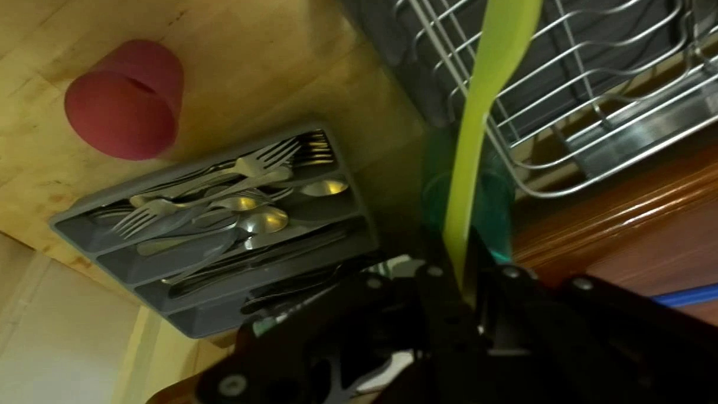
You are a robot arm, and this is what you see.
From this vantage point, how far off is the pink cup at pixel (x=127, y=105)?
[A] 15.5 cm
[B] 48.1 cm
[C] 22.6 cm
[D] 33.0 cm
D
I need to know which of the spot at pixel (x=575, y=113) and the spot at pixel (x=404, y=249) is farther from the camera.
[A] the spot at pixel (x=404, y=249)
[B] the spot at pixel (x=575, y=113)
A
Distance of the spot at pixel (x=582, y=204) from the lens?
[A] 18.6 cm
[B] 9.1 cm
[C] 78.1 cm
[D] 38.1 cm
D
